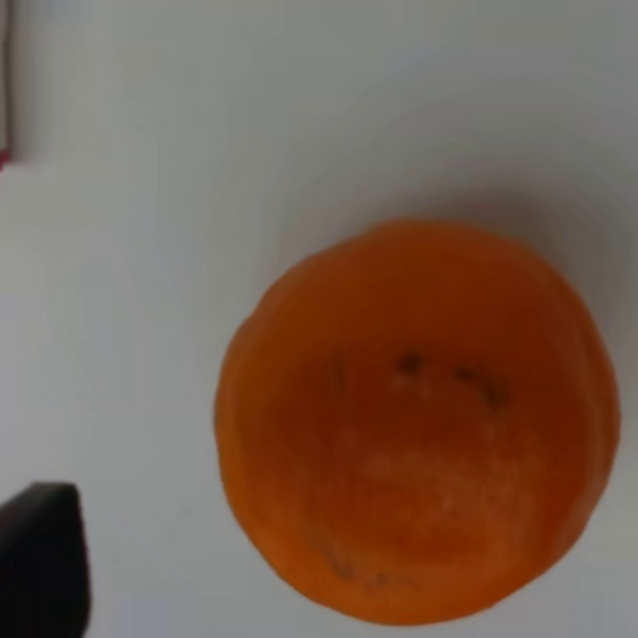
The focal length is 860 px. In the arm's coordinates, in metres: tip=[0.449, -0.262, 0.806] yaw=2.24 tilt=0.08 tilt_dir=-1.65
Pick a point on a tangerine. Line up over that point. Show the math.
Tangerine: at (417, 419)
Spot straight below the gripper: (419, 429)
Error right in the image ≈ 0.000 m
Error up in the image ≈ 0.001 m
Image right, in the arm's axes = (cos(yaw), sin(yaw)) = (cos(2.24), sin(2.24)) = (-0.620, 0.784)
Image up, in the arm's axes = (-sin(yaw), cos(yaw)) = (-0.784, -0.620)
Move = error right · image right + error up · image up = 0.000 · (-0.620, 0.784) + 0.001 · (-0.784, -0.620) = (-0.001, -0.001) m
Target = tip + move = (0.449, -0.262) + (-0.001, -0.001) = (0.448, -0.263) m
Length of the move = √((-0.001)² + (-0.001)²) = 0.001 m
Lined up to begin with (within 0.02 m)? 0.001 < 0.02, so yes
